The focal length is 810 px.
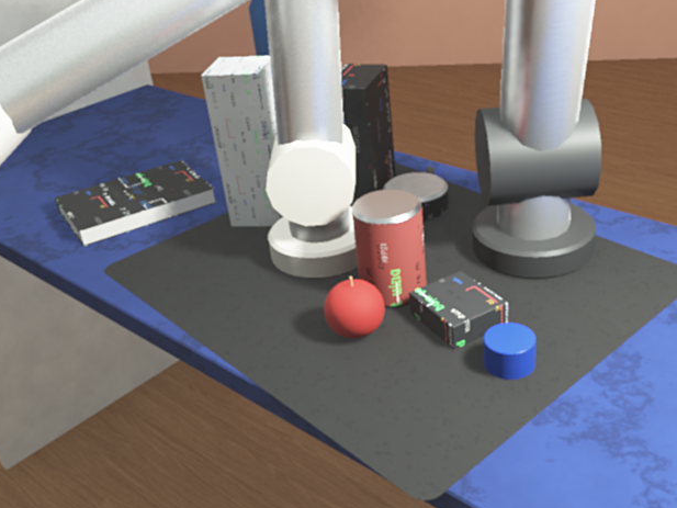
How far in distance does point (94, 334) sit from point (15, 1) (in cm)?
67.2

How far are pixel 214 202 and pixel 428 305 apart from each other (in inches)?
17.20

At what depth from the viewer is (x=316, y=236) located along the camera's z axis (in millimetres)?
941

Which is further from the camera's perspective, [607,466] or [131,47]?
[131,47]

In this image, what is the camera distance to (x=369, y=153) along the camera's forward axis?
3.428 feet

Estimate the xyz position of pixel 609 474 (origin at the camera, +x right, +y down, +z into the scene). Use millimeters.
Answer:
(219, 178, 637)

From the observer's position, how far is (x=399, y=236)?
828 millimetres

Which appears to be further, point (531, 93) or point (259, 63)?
point (259, 63)

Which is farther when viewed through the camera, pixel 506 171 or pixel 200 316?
pixel 200 316

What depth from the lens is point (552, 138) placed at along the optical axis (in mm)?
824

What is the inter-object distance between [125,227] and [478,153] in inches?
19.07

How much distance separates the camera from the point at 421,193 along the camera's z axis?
102.7cm

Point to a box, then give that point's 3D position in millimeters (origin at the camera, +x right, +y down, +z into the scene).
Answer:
(369,125), at (39, -163, 1027)

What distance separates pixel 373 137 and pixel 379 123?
0.091 ft

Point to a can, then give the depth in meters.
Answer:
[390, 244], 0.831 meters

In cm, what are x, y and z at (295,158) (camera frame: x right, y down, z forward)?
(-4.6, -10.3, 87.5)

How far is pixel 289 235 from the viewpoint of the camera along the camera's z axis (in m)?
0.97

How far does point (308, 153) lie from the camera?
0.87 metres

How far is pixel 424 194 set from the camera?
3.358ft
